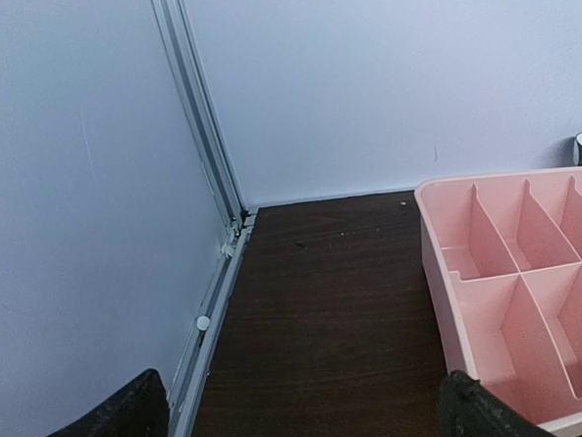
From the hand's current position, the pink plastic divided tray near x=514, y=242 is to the right.
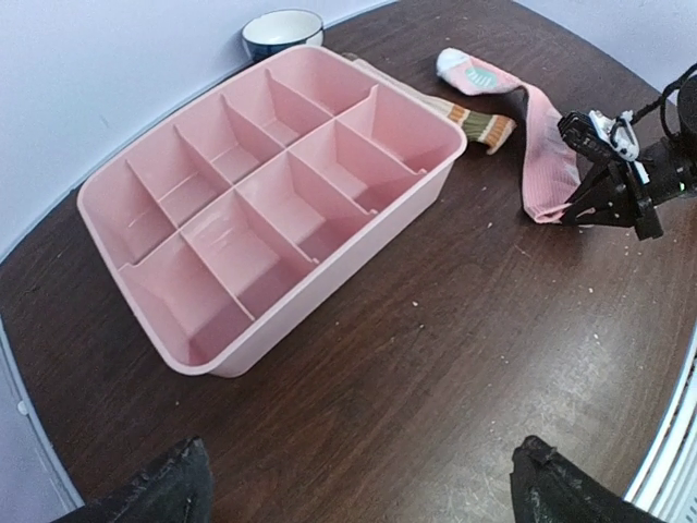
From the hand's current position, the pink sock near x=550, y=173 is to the right.
